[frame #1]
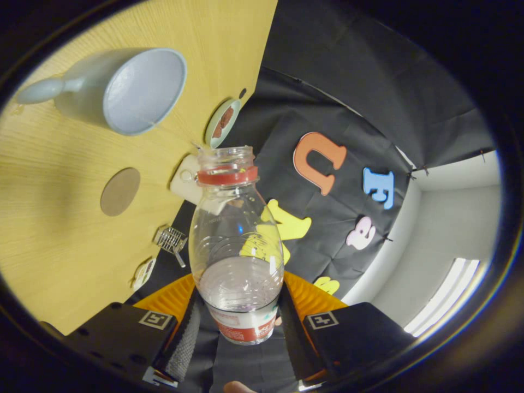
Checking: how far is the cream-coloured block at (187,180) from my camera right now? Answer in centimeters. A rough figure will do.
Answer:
43 centimetres
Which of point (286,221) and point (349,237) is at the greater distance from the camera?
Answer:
point (349,237)
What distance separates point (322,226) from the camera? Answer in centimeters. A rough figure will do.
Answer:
98 centimetres
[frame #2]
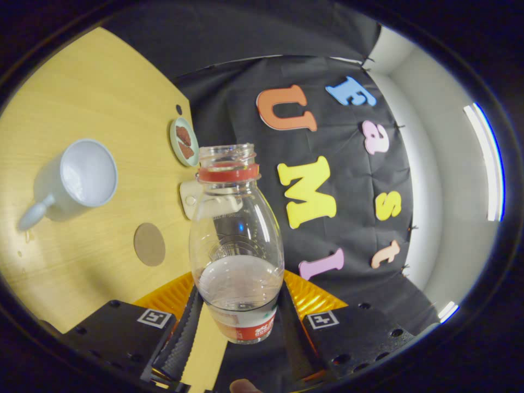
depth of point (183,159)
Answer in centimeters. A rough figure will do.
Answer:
59 centimetres
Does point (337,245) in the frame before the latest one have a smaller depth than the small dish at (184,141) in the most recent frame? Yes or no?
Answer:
no
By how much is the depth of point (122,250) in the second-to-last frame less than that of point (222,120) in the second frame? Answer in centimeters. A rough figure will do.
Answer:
44 centimetres
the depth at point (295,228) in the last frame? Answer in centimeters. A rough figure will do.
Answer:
89 centimetres
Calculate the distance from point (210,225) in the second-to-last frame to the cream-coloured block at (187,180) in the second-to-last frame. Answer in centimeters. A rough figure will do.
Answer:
38 centimetres
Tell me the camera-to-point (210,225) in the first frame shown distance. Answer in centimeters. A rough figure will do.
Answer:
9 centimetres
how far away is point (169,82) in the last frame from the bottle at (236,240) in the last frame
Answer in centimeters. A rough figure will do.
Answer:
102 centimetres
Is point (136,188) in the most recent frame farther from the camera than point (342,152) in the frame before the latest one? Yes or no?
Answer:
no
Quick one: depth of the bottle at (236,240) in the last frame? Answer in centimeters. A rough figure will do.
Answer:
9 centimetres
